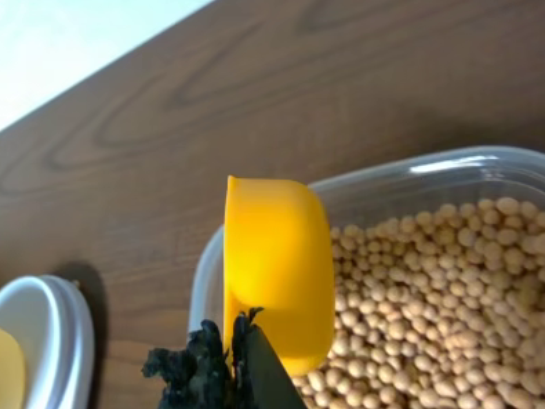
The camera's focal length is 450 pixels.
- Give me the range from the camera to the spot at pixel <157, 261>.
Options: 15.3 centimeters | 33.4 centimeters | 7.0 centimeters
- 33.4 centimeters
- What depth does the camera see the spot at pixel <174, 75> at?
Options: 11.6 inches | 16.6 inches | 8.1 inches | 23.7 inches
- 16.6 inches
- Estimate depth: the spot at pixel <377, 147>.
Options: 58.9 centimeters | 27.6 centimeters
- 27.6 centimeters
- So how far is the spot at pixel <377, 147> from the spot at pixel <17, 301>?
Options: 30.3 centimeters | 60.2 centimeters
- 30.3 centimeters
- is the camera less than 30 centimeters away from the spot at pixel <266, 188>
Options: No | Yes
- Yes
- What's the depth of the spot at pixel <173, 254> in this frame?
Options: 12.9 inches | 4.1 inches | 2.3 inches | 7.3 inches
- 12.9 inches
